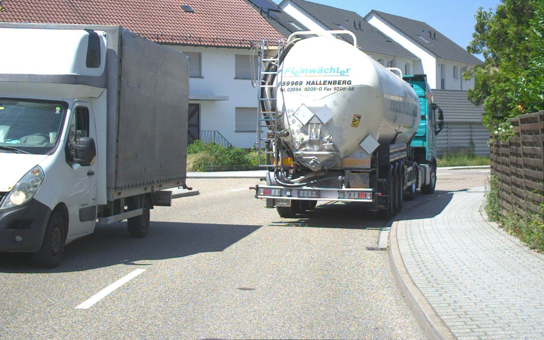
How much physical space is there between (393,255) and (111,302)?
5.88 metres

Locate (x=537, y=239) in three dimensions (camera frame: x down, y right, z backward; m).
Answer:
(1.01, 3.76, -13.65)

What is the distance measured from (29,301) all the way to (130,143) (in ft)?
15.5

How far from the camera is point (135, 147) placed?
1409 centimetres

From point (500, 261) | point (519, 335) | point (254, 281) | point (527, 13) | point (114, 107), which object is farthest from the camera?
point (527, 13)

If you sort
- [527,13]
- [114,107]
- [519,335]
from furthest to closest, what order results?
[527,13], [114,107], [519,335]

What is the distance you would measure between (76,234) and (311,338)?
5.18 meters

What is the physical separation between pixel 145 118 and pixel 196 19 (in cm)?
3683

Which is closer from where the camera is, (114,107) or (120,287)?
(120,287)

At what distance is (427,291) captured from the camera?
1013cm

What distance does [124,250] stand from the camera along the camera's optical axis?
563 inches

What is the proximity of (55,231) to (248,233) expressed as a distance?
20.7 ft

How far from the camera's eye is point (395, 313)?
9.23 meters

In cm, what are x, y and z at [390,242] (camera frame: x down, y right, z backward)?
(129, 204, -1652)

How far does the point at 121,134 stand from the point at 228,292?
417cm

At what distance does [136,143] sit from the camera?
1410 cm

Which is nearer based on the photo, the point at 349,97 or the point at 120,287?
the point at 120,287

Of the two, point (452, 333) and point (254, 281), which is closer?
point (452, 333)

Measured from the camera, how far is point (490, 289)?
9946 mm

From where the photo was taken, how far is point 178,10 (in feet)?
166

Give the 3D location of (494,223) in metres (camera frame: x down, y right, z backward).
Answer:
(1.05, 4.13, -17.86)

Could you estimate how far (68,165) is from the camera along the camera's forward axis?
12.1 metres

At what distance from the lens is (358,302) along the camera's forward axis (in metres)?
9.96
